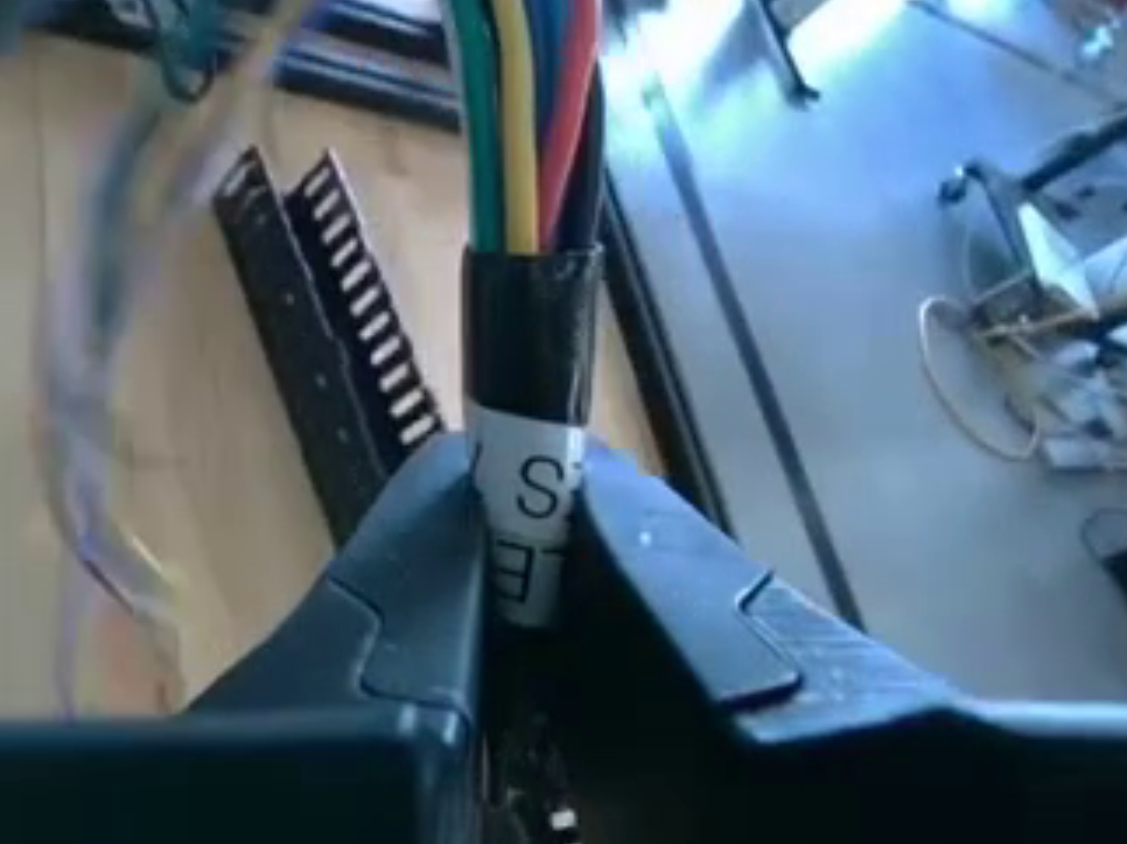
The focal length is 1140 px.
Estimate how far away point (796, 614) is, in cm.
6.9
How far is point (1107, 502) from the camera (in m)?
3.055
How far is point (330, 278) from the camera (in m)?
0.574
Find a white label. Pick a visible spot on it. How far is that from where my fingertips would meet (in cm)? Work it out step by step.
Where the fingertips would meet: at (522, 490), depth ~ 10.9 cm
White label: at (526, 450), depth ~ 8.8 cm
Ahead = object depth - fingertip depth = 8.8 - 10.9 = -2.1 cm
Right of the fingertips ~ -0.2 cm
Down from the fingertips ~ -0.7 cm
Straight-line distance = sqrt(ahead**2 + right**2 + down**2) = sqrt((-2.1)**2 + (-0.2)**2 + (-0.7)**2) = 2.2 cm
